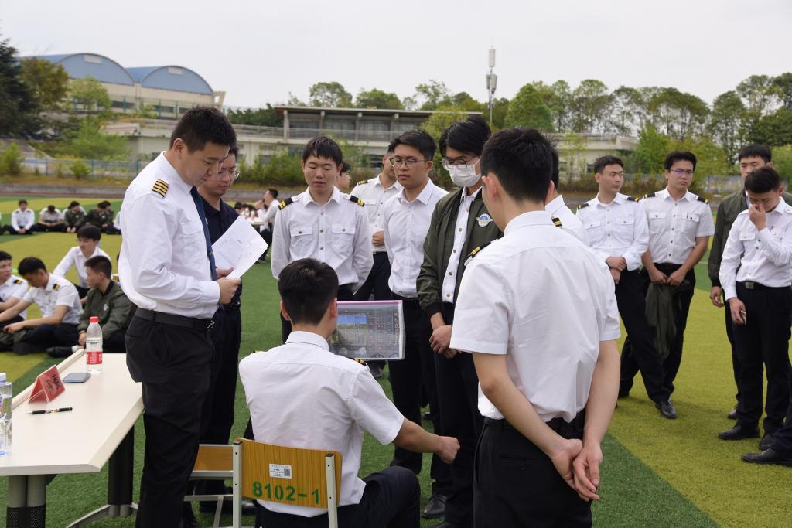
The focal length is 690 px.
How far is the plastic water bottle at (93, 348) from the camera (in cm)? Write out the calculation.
Endpoints: (93, 316), (93, 373)
Real size ≈ 28.5 cm
Size in pixels = 373 - 316 = 57 px
Depth = focal length × real size / size in pixels = 690 × 28.5 / 57 = 345.0 cm
